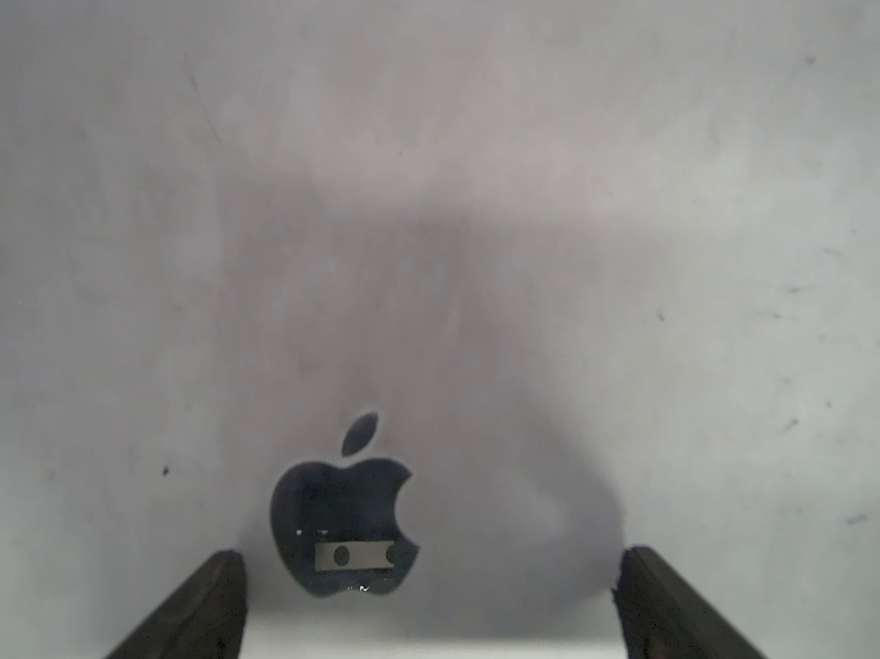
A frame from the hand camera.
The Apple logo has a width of 26 millimetres.
